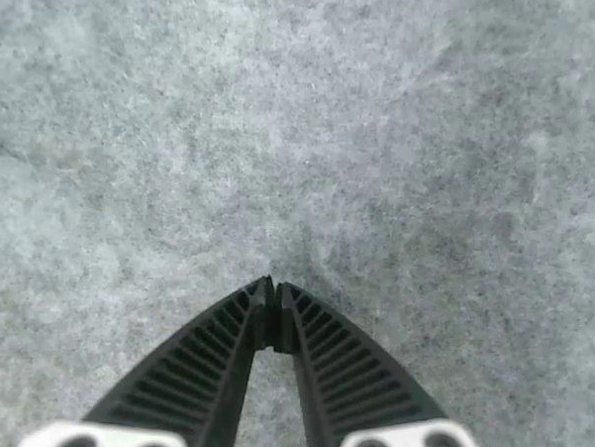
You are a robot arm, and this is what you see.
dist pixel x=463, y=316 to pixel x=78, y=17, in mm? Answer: 156mm
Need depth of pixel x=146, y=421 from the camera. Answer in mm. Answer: 78mm
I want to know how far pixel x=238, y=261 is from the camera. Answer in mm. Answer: 139mm
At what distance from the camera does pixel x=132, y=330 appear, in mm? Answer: 139mm
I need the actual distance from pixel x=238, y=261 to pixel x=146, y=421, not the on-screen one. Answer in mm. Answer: 65mm
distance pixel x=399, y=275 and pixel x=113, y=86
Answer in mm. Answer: 109mm
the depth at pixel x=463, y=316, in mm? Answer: 135mm
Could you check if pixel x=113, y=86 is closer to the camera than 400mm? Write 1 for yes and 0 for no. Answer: 1
